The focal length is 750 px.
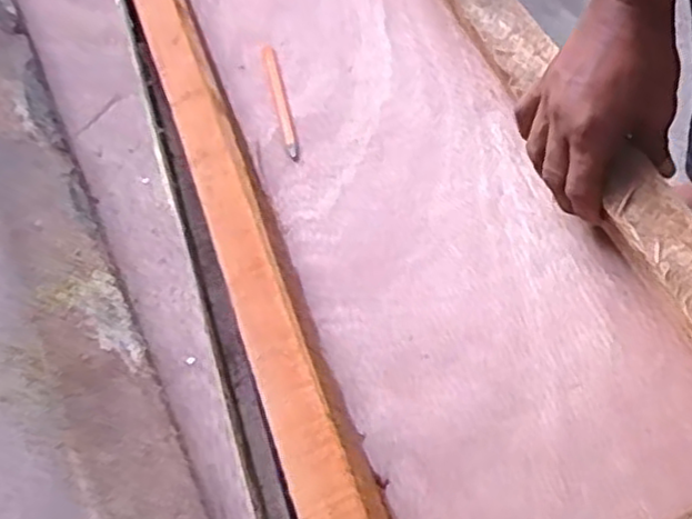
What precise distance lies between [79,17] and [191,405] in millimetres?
441

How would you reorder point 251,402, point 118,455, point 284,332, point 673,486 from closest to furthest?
point 673,486 → point 118,455 → point 284,332 → point 251,402

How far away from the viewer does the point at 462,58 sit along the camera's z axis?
2.168 feet

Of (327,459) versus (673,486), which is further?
(327,459)

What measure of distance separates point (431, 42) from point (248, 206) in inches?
9.30

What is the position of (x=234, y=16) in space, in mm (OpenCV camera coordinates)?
(-111, -254, 829)

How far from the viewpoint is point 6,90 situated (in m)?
0.66

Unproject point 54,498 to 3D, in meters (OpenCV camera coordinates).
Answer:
(-0.169, 0.143, 0.488)

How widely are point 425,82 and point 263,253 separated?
8.70 inches

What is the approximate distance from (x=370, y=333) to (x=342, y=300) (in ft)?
0.13

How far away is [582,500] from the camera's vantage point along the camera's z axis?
1.443ft

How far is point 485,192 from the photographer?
583 millimetres

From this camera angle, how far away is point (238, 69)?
775mm

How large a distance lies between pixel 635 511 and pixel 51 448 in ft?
1.18

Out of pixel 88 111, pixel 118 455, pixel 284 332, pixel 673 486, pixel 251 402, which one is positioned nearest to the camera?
pixel 673 486

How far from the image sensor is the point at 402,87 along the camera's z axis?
0.68 metres

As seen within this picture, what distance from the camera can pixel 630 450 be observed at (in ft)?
1.45

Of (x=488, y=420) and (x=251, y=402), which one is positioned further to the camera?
(x=251, y=402)

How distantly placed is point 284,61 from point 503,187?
11.04 inches

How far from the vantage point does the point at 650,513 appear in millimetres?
419

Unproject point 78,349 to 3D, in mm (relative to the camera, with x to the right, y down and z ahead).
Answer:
(-163, 57, 511)

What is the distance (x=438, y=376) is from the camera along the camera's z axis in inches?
20.57

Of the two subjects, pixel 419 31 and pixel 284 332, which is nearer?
pixel 284 332
